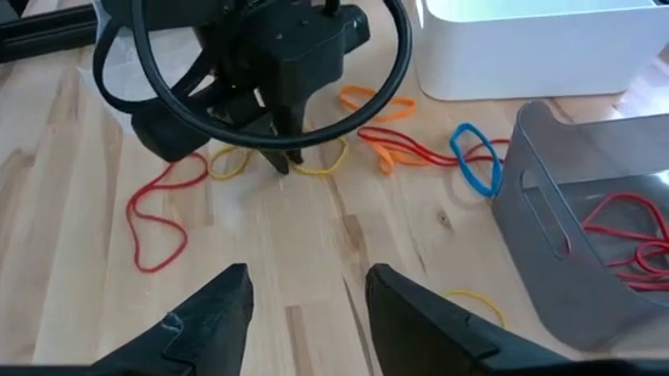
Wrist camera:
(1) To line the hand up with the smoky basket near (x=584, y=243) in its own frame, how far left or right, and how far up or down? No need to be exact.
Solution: right: 5 inches, down: 1 inch
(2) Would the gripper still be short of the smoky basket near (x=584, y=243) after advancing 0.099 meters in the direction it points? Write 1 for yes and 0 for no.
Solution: 0
